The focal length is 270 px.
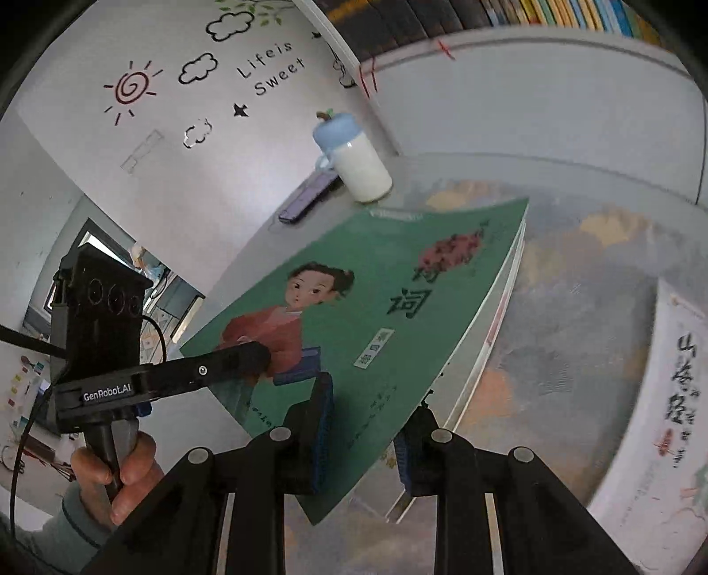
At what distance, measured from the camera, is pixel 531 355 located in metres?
0.156

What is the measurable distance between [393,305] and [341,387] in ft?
0.169

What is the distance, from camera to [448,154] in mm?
351

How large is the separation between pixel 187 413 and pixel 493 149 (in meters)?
0.574

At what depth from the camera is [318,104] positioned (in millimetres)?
1270

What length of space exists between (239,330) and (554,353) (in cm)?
22.3

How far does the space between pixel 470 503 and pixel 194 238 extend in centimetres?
142.7

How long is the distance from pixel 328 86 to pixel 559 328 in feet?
5.964

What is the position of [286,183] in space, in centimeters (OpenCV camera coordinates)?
(-38.7, -70.5, 134.5)

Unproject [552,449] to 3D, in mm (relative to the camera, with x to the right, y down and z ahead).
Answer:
(118, 83, 116)

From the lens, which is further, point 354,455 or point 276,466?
point 354,455

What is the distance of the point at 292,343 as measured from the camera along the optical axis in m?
0.160

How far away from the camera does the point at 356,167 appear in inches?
12.76

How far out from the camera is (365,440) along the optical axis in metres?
0.096

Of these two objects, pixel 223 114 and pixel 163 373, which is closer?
pixel 163 373

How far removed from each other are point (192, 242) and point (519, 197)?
135.2 centimetres

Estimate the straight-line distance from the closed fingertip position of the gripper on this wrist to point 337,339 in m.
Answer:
0.030

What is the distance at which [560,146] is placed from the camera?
0.706 feet

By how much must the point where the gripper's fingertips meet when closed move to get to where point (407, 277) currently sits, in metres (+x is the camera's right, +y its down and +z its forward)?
(0.029, -0.056, 0.027)

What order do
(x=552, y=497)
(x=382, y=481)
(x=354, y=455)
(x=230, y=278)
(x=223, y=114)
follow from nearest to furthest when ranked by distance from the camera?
(x=552, y=497)
(x=354, y=455)
(x=382, y=481)
(x=230, y=278)
(x=223, y=114)

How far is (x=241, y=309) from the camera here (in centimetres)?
20.6

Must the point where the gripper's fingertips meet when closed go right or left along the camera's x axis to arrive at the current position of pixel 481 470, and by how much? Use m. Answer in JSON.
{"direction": "right", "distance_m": 0.035}

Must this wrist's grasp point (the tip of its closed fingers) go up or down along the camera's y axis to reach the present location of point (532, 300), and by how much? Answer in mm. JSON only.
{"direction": "up", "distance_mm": 45}

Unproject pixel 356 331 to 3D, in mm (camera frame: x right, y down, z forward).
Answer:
(0, 10, 145)

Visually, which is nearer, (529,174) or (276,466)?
(276,466)

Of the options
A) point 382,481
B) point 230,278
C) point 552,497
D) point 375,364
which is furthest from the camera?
point 230,278

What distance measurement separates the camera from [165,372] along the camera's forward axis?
0.115 meters
